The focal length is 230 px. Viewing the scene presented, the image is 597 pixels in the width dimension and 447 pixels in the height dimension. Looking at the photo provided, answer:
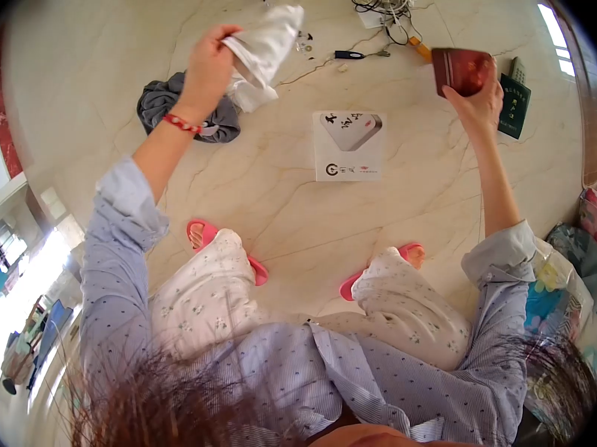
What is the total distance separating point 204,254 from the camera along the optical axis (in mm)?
339

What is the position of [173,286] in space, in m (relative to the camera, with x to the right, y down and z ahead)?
(-0.155, 0.078, 0.248)

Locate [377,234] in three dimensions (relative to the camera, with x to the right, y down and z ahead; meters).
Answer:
(0.187, 0.025, 0.525)

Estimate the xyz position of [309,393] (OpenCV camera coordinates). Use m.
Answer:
(0.012, 0.148, 0.161)

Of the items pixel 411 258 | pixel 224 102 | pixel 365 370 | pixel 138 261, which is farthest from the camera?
pixel 411 258

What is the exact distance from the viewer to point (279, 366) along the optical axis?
186mm

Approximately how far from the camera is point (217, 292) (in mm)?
274

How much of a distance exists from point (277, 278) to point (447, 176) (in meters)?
0.517

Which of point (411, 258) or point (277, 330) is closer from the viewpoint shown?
point (277, 330)

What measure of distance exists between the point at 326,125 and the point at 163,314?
1.154ft

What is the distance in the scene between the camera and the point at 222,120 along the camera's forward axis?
1.220ft

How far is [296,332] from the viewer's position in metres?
0.244

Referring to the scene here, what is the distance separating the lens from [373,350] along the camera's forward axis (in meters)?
0.229

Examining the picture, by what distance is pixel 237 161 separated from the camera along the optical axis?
453 millimetres

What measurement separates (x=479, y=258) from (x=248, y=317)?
33.5 centimetres

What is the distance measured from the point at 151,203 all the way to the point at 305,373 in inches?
9.41

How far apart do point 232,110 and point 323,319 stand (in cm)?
44.8

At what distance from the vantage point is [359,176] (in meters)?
0.394

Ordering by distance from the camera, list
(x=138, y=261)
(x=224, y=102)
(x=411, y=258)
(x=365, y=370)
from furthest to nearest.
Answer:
1. (x=411, y=258)
2. (x=224, y=102)
3. (x=138, y=261)
4. (x=365, y=370)

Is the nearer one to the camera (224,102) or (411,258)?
(224,102)

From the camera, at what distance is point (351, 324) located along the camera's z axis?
34.6 cm

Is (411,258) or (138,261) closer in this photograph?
(138,261)

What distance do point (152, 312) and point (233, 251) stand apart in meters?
0.268
